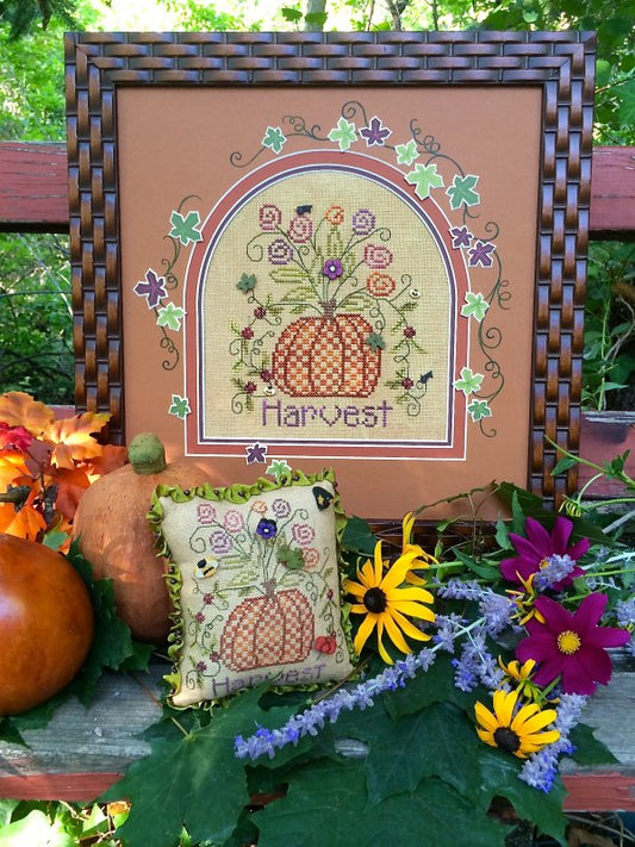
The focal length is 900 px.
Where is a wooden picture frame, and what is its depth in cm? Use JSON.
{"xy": [341, 142], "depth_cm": 65.1}
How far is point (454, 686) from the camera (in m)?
0.523
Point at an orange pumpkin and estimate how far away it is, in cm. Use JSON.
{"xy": [132, 535], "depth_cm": 55.5}
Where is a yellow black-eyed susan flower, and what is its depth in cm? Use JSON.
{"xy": [388, 603], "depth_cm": 55.4}
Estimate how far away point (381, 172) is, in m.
0.655
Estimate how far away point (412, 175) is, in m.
0.654
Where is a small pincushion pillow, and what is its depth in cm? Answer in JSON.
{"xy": [253, 585], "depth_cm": 52.9}
